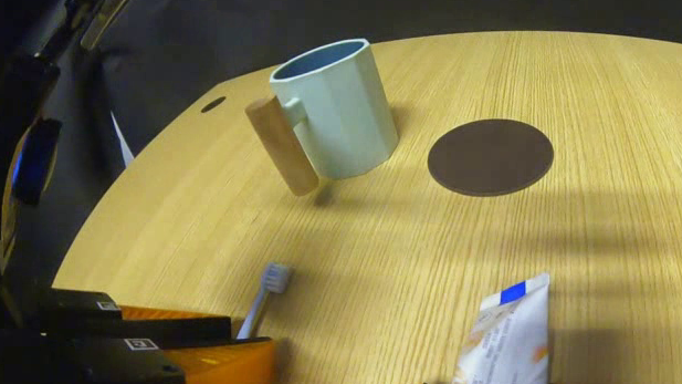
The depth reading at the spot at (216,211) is 325 mm.
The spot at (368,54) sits 234 mm from the camera.
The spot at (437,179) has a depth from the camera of 233 mm.
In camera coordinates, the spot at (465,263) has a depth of 178 mm.
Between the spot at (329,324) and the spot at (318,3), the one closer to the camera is the spot at (329,324).
